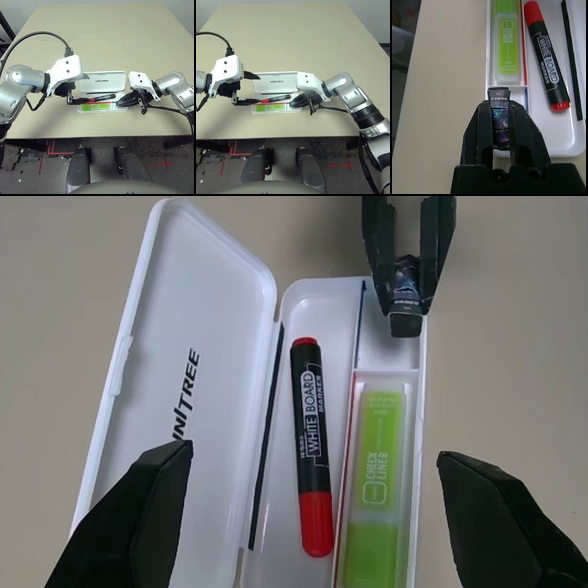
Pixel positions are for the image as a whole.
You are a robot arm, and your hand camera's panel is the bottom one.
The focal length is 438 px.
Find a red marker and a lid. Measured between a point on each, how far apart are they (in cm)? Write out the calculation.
Red marker: at (309, 461), depth ≈ 23.4 cm
Lid: at (181, 399), depth ≈ 22.0 cm
Gap in the image plane ≈ 7.3 cm
Depth gap = 23.4 − 22.0 = 1.4 cm
Total distance = √(gap in the image plane² + depth gap²) = √(7.3² + 1.4²) = 7.4 cm
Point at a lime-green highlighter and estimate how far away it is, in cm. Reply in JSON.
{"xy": [377, 492], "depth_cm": 22.3}
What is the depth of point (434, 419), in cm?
23.9
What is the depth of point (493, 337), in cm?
24.3
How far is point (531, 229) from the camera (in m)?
0.26
